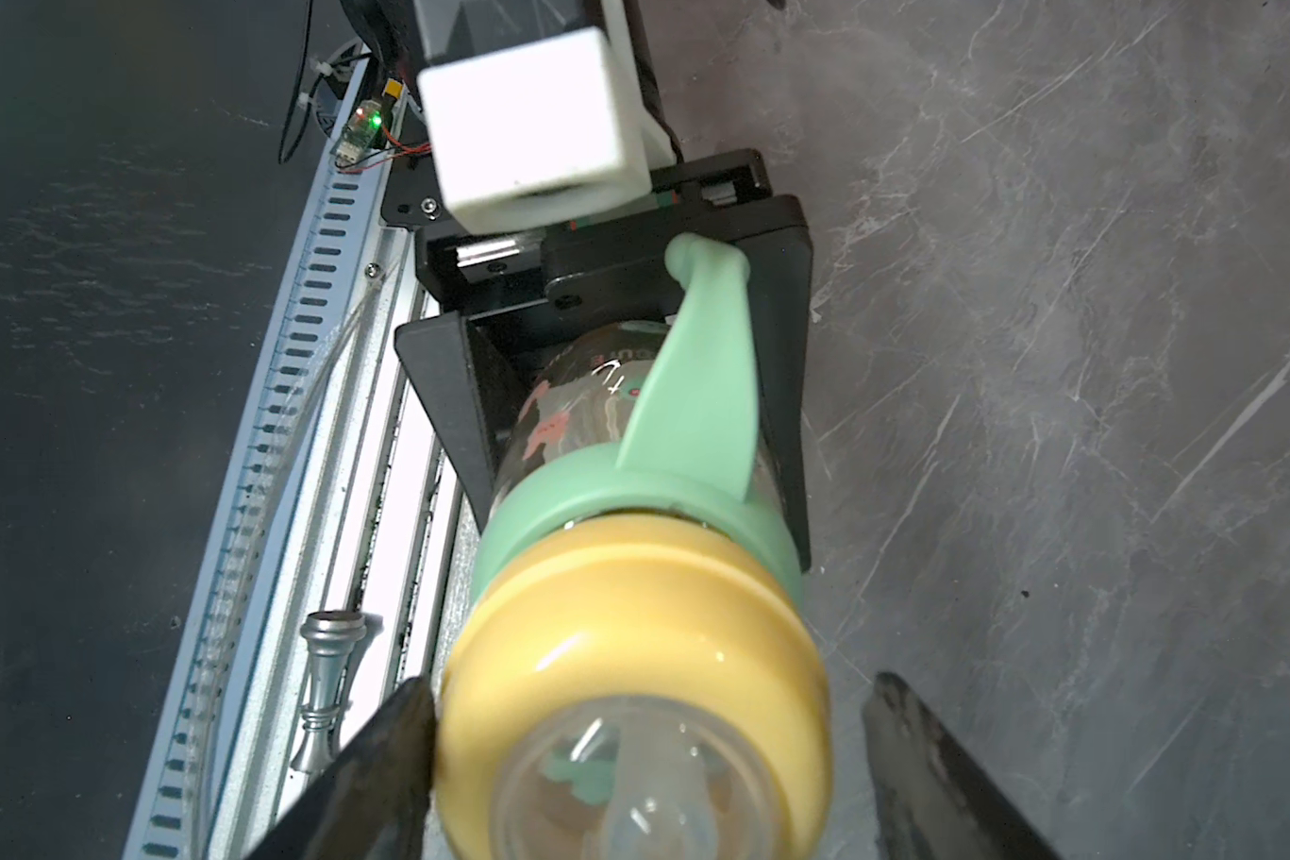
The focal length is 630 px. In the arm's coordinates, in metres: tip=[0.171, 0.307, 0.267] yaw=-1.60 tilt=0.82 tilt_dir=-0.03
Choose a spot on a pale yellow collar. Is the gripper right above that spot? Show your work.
Pale yellow collar: at (625, 656)
Spot straight below the gripper: (654, 711)
Offset right in the image ≈ -0.003 m
Offset up in the image ≈ 0.008 m
Image right, in the arm's axes = (cos(yaw), sin(yaw)) = (cos(-1.60), sin(-1.60)) = (-0.029, -1.000)
Image up, in the arm's axes = (-sin(yaw), cos(yaw)) = (1.000, -0.029)
Move = offset right · image right + offset up · image up = -0.003 · (-0.029, -1.000) + 0.008 · (1.000, -0.029) = (0.008, 0.003) m
Target = tip + move = (0.171, 0.307) + (0.008, 0.003) = (0.179, 0.310) m
Length of the move = √(0.008² + 0.003²) = 0.009 m
Lined up (within 0.02 m)? 0.009 < 0.02, so yes
